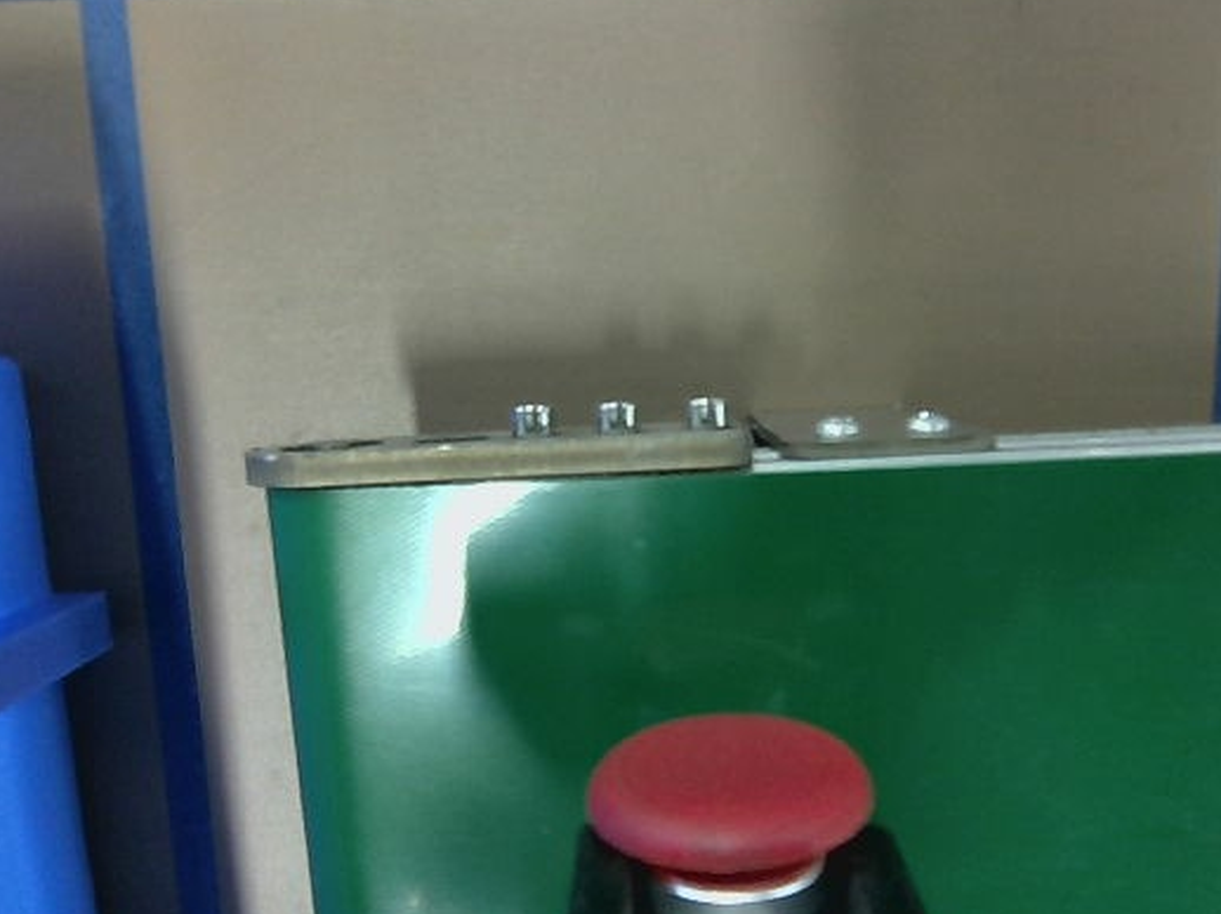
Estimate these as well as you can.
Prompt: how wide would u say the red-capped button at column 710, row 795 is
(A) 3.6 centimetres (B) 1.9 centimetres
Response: (A) 3.6 centimetres

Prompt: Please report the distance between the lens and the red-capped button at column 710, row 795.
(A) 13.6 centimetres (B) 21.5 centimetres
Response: (A) 13.6 centimetres

